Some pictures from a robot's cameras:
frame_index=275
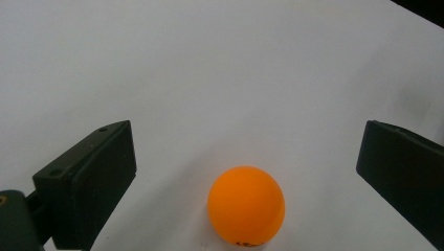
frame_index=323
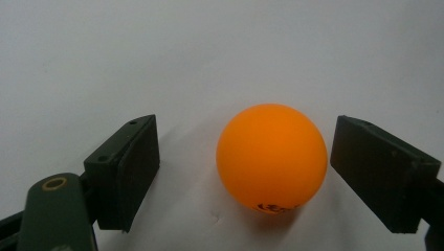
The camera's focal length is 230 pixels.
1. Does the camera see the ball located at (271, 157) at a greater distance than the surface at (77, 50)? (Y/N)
N
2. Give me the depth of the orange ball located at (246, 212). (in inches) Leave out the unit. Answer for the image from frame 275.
4.1
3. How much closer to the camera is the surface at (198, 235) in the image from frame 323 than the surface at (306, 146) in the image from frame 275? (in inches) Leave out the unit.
3.2
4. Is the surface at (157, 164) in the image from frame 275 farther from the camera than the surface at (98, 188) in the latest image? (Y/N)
Y
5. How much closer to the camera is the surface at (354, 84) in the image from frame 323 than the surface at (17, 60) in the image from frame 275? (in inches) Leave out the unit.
1.1
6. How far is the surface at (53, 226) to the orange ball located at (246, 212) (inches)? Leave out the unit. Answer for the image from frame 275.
2.9
